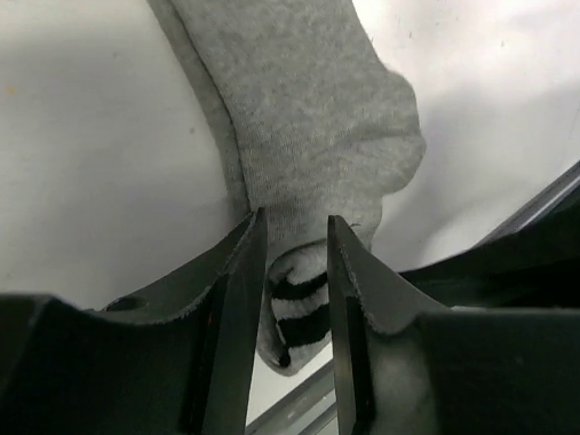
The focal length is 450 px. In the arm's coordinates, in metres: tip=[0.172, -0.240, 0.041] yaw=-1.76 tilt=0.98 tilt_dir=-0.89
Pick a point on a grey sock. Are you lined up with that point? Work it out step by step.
Grey sock: at (322, 126)
Going straight down, the gripper lands at: (244, 205)
Error right in the image ≈ 0.032 m
Error up in the image ≈ 0.029 m
Image right, in the arm's axes = (cos(yaw), sin(yaw)) = (cos(-1.76), sin(-1.76)) = (-0.188, -0.982)
Image up, in the arm's axes = (-sin(yaw), cos(yaw)) = (0.982, -0.188)
Move = error right * image right + error up * image up = 0.032 * (-0.188, -0.982) + 0.029 * (0.982, -0.188) = (0.022, -0.037) m
Goal = tip + move = (0.172, -0.240) + (0.022, -0.037) = (0.194, -0.277) m
Distance to move = sqrt(0.022^2 + (-0.037)^2) = 0.043 m
Lined up (within 0.02 m)? 0.043 >= 0.02, so no
